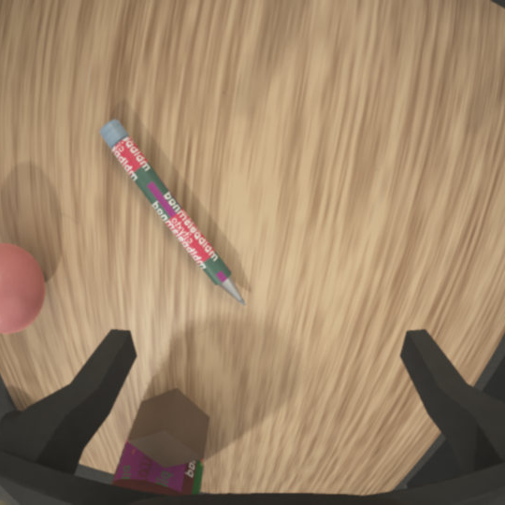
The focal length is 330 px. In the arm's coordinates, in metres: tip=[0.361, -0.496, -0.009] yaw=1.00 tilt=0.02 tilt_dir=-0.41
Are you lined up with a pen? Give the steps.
Pen: at (168, 207)
Going straight down, the gripper lands at: (267, 259)
Error right in the image ≈ -0.044 m
Error up in the image ≈ 0.029 m
Image right, in the arm's axes = (cos(yaw), sin(yaw)) = (cos(1.00), sin(1.00)) = (0.540, 0.841)
Image up, in the arm's axes = (-sin(yaw), cos(yaw)) = (-0.841, 0.540)
Move = error right × image right + error up × image up = -0.044 × (0.540, 0.841) + 0.029 × (-0.841, 0.540) = (-0.048, -0.021) m
New position = tip + move = (0.361, -0.496) + (-0.048, -0.021) = (0.313, -0.517) m
Distance to move = √((-0.048)² + (-0.021)²) = 0.052 m
Lined up (within 0.02 m)? 0.052 ≥ 0.02, so no
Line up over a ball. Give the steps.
Ball: at (5, 288)
Going straight down, the gripper lands at: (267, 259)
Error right in the image ≈ -0.125 m
Error up in the image ≈ 0.002 m
Image right, in the arm's axes = (cos(yaw), sin(yaw)) = (cos(1.00), sin(1.00)) = (0.540, 0.841)
Image up, in the arm's axes = (-sin(yaw), cos(yaw)) = (-0.841, 0.540)
Move = error right × image right + error up × image up = -0.125 × (0.540, 0.841) + 0.002 × (-0.841, 0.540) = (-0.069, -0.104) m
New position = tip + move = (0.361, -0.496) + (-0.069, -0.104) = (0.292, -0.600) m
Distance to move = √((-0.069)² + (-0.104)²) = 0.125 m
Lined up to begin with (within 0.02 m)? 0.125 ≥ 0.02, so no
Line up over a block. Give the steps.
Block: at (170, 429)
Going straight down, the gripper lands at: (267, 259)
Error right in the image ≈ -0.056 m
Error up in the image ≈ -0.094 m
Image right, in the arm's axes = (cos(yaw), sin(yaw)) = (cos(1.00), sin(1.00)) = (0.540, 0.841)
Image up, in the arm's axes = (-sin(yaw), cos(yaw)) = (-0.841, 0.540)
Move = error right × image right + error up × image up = -0.056 × (0.540, 0.841) + (-0.094) × (-0.841, 0.540) = (0.049, -0.098) m
New position = tip + move = (0.361, -0.496) + (0.049, -0.098) = (0.410, -0.594) m
Distance to move = √(0.049² + (-0.098)²) = 0.110 m
Lined up to begin with (within 0.02 m)? 0.110 ≥ 0.02, so no
